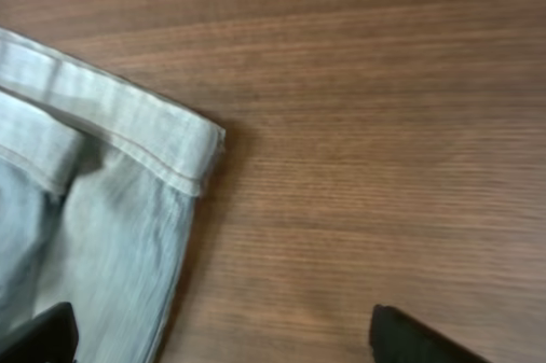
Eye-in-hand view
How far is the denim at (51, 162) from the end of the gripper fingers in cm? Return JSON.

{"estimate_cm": 13.9}

